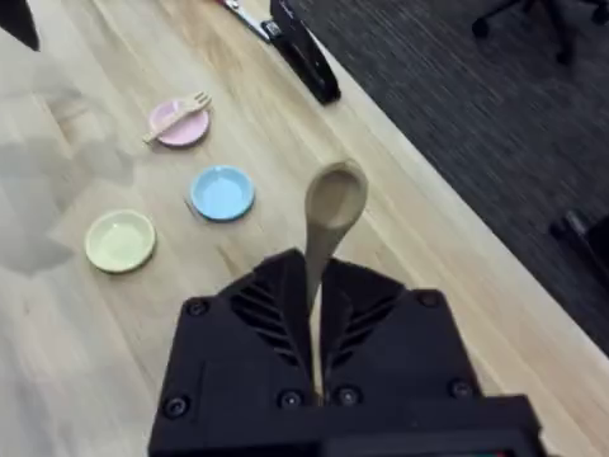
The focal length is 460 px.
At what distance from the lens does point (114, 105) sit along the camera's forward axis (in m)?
0.653

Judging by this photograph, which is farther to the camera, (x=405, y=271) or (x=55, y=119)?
(x=55, y=119)

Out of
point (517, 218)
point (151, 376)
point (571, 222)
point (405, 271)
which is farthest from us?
point (517, 218)

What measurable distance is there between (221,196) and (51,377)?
0.902 ft

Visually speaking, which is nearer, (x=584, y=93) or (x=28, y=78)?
(x=28, y=78)

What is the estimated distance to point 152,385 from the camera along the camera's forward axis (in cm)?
49.4

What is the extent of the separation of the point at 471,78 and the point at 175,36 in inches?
60.34

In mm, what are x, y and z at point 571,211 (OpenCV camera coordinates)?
(910, -58, 1568)

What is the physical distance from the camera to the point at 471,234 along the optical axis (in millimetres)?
606

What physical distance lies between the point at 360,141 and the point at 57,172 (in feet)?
1.331

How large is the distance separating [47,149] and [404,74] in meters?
1.581

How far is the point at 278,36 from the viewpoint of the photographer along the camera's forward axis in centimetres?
71.9

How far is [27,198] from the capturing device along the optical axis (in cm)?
58.0

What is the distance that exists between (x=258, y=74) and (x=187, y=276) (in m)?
0.333

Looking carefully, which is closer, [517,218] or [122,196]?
[122,196]

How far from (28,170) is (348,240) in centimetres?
41.9

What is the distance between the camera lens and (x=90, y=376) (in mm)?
494

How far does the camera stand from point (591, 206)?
1674 millimetres

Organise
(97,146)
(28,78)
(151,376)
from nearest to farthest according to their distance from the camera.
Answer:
(151,376), (97,146), (28,78)

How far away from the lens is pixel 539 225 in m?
1.624

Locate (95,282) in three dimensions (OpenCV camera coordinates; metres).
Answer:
(-0.241, 0.062, 0.539)

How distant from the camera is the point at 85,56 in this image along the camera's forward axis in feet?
2.264

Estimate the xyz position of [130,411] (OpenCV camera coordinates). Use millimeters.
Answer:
(-179, 189, 481)
